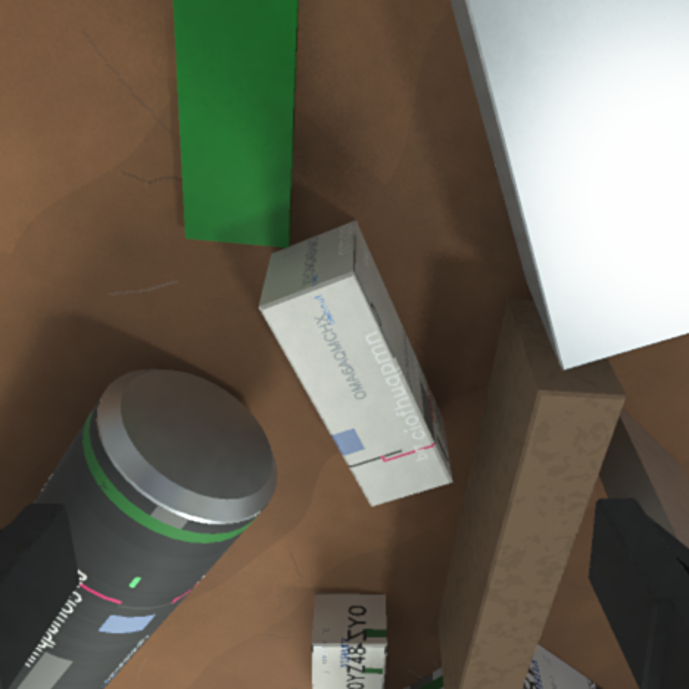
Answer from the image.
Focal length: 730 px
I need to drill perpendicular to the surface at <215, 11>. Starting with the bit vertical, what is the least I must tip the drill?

about 0°

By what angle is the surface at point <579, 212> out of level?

about 0°

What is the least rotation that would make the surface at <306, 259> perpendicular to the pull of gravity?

about 90°

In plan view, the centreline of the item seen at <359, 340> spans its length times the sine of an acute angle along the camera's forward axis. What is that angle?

about 67°

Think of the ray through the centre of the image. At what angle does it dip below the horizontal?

about 58°

